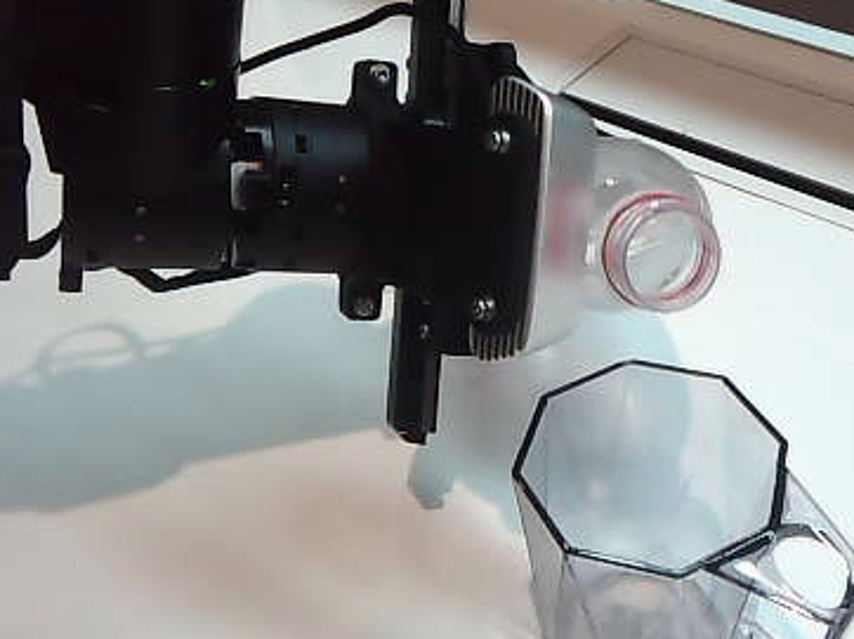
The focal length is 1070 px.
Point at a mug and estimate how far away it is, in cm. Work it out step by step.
Position in the image: (699, 588)
Endpoints: (531, 572), (831, 523)
Apparent size = sqrt((831 - 531)**2 + (572 - 523)**2) = 304 px
Actual size ~ 9.1 cm
Depth = focal length * actual size / apparent size = 1070 * 9.1 / 304 = 32.0 cm
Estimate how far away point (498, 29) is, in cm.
72.4
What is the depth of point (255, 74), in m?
0.690
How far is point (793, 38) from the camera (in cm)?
69.4
